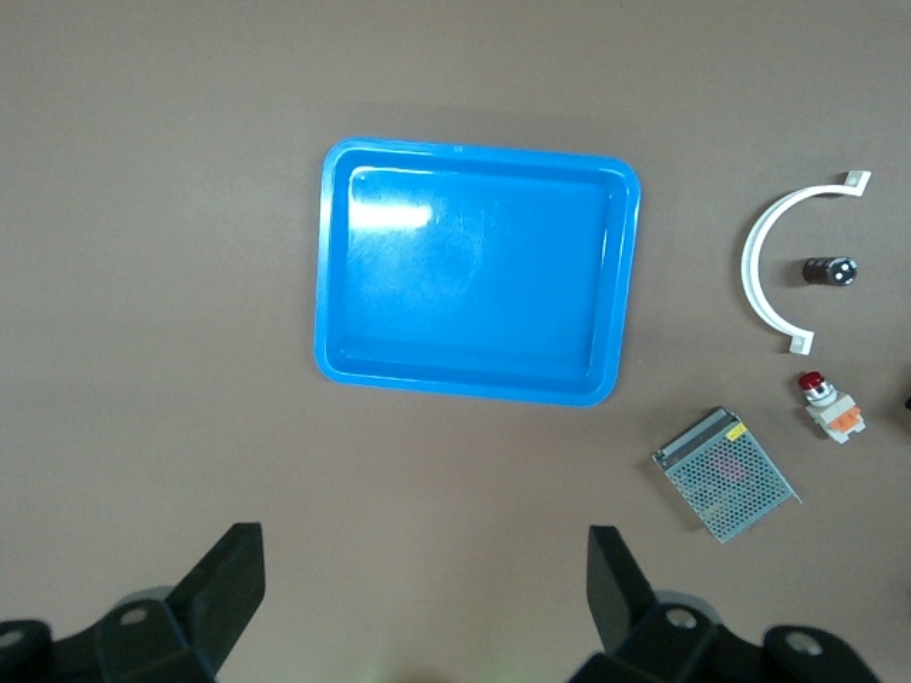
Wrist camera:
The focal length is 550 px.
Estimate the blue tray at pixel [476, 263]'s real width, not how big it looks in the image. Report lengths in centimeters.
33.4 centimeters.
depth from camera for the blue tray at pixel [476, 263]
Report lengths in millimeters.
616 millimeters.
